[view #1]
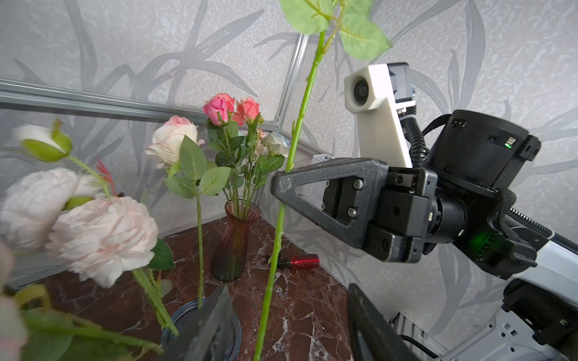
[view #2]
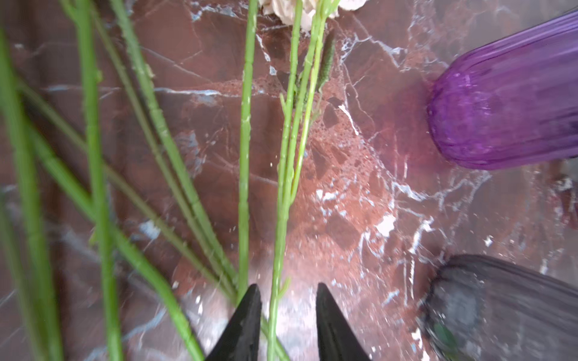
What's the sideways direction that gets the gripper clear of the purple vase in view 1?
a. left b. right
b. right
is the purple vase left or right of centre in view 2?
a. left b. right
b. right
